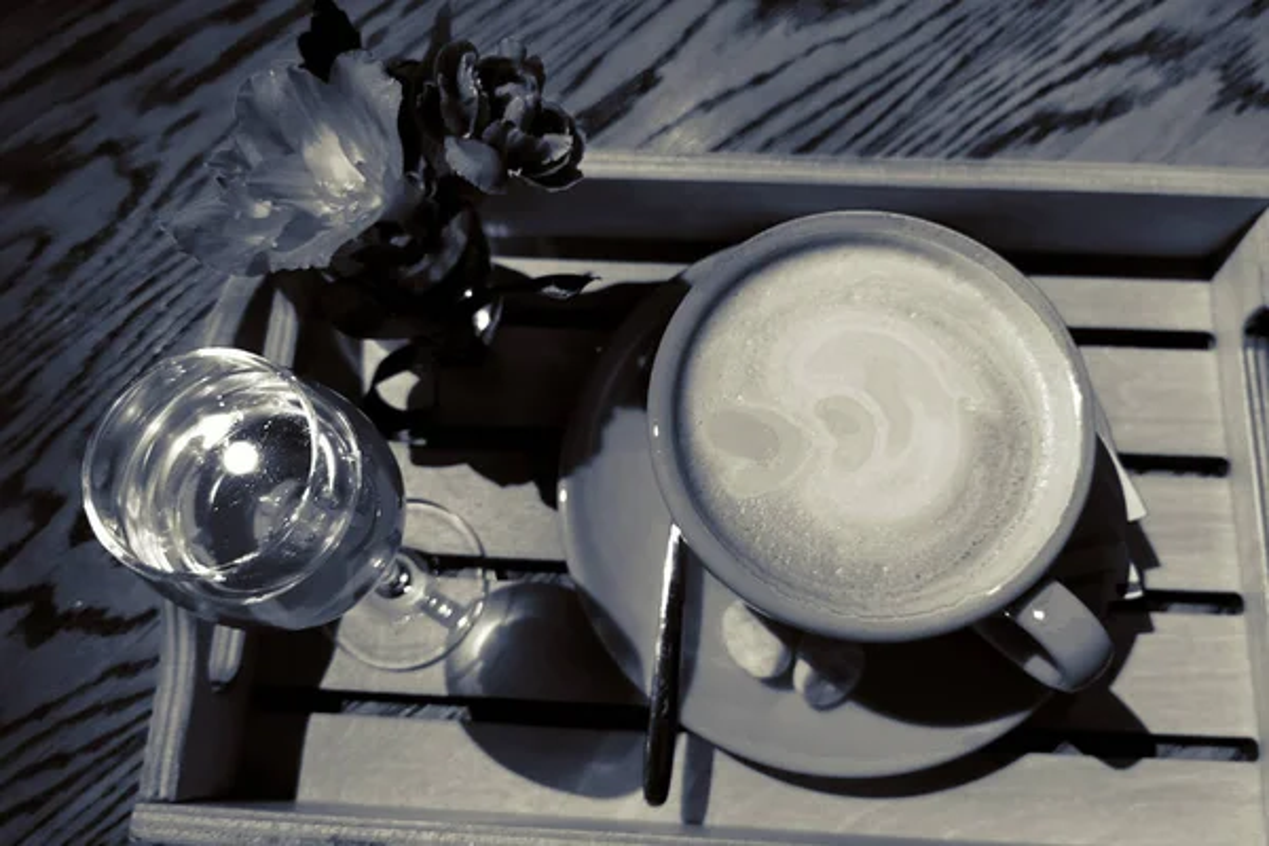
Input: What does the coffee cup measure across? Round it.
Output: About 0.11 m
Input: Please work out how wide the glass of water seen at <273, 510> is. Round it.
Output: About 0.07 m
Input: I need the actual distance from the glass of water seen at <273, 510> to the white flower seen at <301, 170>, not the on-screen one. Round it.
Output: About 0.09 m
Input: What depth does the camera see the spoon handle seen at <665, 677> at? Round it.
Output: About 0.47 m
